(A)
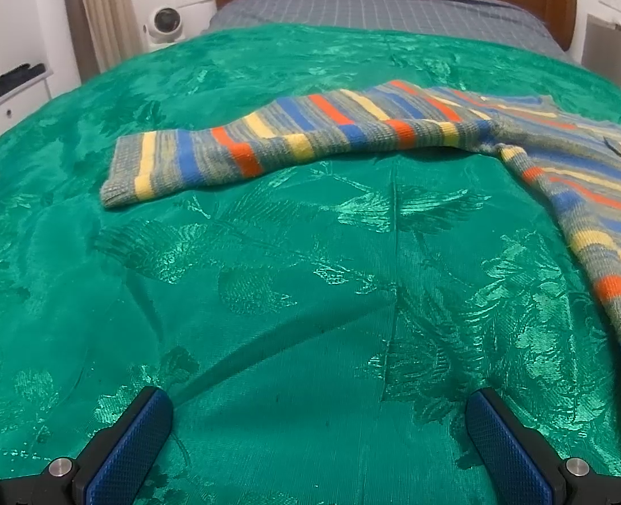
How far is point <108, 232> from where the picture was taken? Approx. 15.1 centimeters
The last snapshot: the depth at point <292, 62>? Approx. 40.9 centimeters
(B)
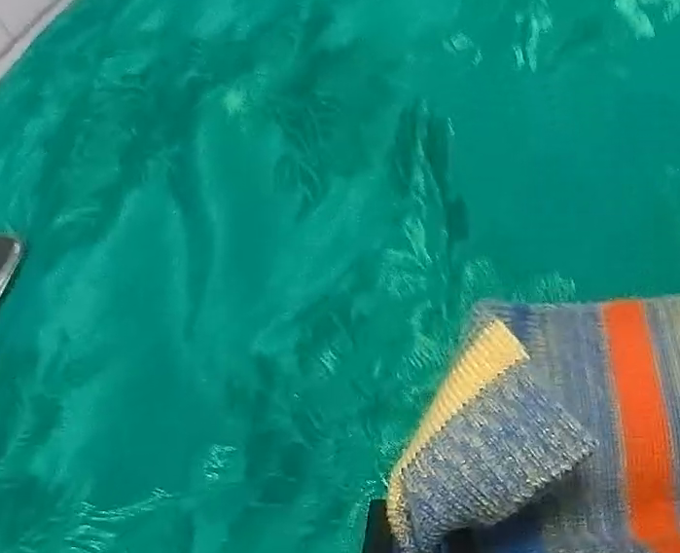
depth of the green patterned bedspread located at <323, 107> Approx. 19.5 centimeters
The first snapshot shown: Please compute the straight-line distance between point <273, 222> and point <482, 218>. Approx. 9.2 centimeters
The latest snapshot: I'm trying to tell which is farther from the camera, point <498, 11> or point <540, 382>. Point <498, 11>
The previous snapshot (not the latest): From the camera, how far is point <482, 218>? Approx. 14.5 centimeters
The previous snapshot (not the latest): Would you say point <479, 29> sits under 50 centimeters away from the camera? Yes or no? No
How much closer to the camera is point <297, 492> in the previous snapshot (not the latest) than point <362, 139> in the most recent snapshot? 10.6 centimeters
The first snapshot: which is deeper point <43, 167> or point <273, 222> Point <43, 167>
